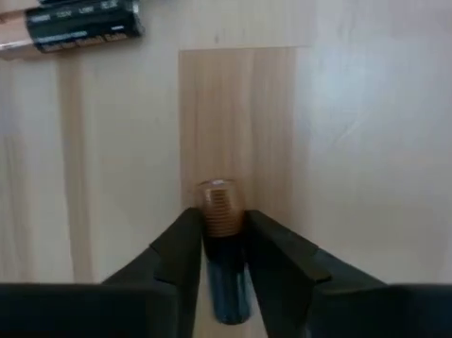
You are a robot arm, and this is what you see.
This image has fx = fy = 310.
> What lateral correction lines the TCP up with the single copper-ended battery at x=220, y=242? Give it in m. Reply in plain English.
Best guess: 0.004 meters to the left.
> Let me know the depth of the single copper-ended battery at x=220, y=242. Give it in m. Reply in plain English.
The camera is 0.080 meters from the single copper-ended battery at x=220, y=242.
